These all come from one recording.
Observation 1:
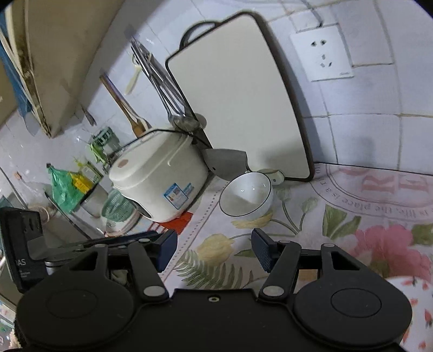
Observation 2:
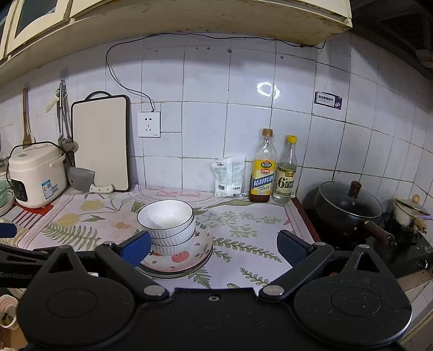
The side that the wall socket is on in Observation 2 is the left.
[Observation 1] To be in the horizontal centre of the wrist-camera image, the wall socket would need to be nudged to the left.
